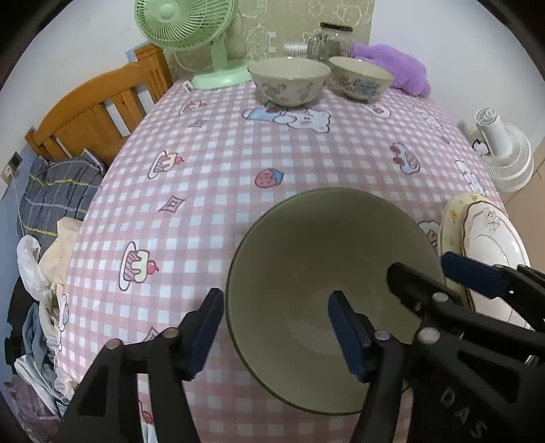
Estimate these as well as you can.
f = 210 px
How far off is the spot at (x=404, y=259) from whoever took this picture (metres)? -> approximately 0.113 m
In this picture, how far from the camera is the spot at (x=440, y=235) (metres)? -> approximately 0.145 m
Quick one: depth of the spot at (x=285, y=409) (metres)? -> approximately 0.123 m
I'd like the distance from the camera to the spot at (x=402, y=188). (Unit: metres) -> approximately 0.213 m
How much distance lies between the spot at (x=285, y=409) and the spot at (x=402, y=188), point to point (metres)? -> approximately 0.258 m
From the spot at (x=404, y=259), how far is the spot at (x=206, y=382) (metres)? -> approximately 0.173 m
